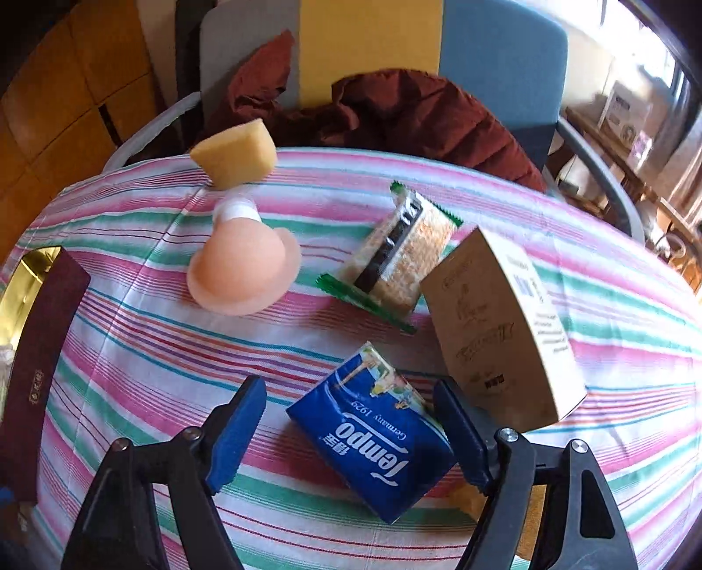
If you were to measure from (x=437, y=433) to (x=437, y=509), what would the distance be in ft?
0.17

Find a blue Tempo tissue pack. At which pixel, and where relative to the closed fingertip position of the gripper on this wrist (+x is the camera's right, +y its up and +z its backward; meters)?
(377, 443), offset (0.011, -0.023, 0.024)

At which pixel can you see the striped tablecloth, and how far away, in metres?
(154, 351), 0.148 metres

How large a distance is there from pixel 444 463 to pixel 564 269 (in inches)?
8.03

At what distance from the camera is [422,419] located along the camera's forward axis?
0.11 m

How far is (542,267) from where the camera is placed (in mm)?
186

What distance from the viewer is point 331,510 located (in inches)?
4.31

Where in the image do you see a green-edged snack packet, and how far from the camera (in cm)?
[395, 263], 15.3 cm

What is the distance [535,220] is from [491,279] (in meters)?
0.18

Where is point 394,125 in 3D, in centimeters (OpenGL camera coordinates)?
(7.2, 28.8, -35.5)

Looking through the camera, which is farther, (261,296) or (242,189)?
(242,189)

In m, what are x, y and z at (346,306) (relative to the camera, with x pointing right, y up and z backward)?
(-0.002, 0.000, -0.165)

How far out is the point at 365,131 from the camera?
384 millimetres

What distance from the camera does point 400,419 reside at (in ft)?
0.36

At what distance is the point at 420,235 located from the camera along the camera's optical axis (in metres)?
0.17

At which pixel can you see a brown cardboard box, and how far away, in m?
(496, 329), 0.106 m

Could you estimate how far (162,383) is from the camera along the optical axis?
0.451 feet

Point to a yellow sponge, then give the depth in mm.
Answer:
(235, 154), 197 mm

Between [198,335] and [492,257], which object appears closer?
[492,257]

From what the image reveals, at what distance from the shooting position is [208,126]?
0.53 m

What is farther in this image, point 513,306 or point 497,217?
point 497,217

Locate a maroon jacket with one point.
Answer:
(395, 114)

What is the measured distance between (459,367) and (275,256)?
117 mm
